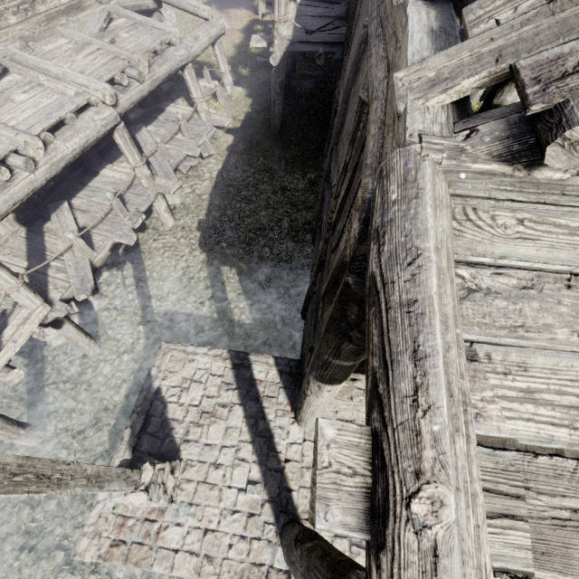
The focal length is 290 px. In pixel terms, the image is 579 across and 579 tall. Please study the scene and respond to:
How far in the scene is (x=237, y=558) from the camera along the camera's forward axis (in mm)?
4980

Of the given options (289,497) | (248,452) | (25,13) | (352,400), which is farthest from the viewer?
(25,13)

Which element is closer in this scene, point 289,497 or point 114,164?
point 289,497

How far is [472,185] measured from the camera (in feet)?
4.99

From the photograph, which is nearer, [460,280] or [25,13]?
[460,280]

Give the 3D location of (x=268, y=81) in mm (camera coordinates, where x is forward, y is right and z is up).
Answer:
(13086, -961, 9385)

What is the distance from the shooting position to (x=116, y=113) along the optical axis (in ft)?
23.9

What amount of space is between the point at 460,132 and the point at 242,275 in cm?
824

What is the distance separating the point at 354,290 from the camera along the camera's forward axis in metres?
2.17

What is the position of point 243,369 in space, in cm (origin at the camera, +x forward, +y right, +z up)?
(682, -108, -189)

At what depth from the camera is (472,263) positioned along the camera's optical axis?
150 centimetres

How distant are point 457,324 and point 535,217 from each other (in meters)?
0.87

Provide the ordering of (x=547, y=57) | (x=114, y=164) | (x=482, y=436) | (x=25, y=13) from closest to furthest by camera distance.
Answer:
(x=482, y=436)
(x=547, y=57)
(x=25, y=13)
(x=114, y=164)

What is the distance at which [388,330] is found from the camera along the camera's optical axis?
51.1 inches

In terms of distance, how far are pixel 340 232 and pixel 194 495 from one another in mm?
5498

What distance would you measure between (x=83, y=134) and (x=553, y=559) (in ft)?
30.3

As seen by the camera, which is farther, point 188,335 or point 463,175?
point 188,335

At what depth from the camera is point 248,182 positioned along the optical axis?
11.0m

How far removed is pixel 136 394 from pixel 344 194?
24.2ft

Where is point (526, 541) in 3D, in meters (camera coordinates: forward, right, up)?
(1.08, 0.89, -0.94)

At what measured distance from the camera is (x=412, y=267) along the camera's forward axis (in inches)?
52.6

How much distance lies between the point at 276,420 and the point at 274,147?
32.4 ft

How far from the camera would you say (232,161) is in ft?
37.5
